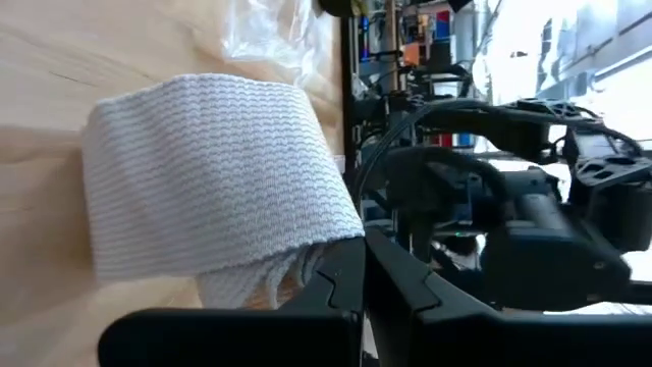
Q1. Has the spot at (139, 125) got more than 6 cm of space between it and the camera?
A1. yes

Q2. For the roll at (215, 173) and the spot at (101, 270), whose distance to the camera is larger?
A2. the spot at (101, 270)

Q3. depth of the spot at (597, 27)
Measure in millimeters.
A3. approx. 3613 mm

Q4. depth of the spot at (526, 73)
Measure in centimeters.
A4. approx. 385.1 cm

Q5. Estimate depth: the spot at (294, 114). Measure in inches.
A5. approx. 5.1 in

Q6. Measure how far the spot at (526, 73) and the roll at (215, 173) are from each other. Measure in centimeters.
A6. approx. 461.5 cm

